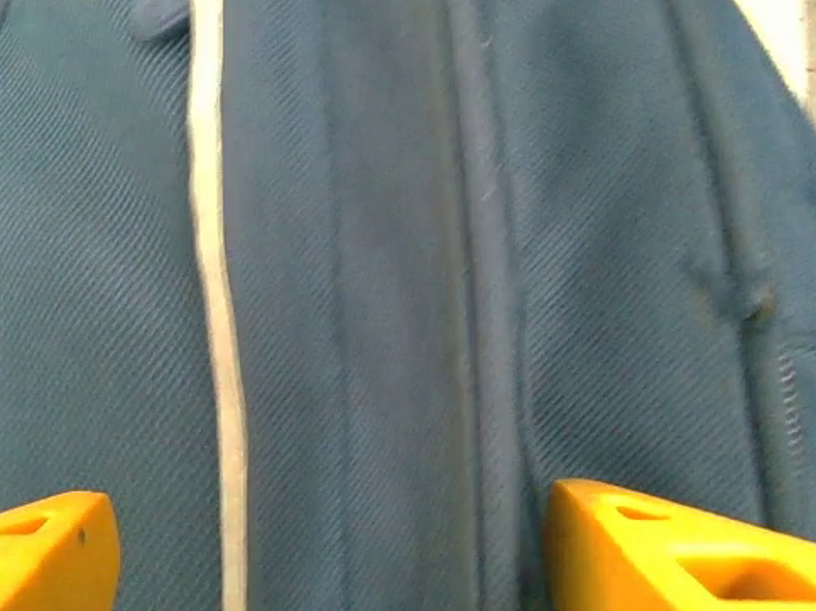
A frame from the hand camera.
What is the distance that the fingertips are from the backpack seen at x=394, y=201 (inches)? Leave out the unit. 1.9
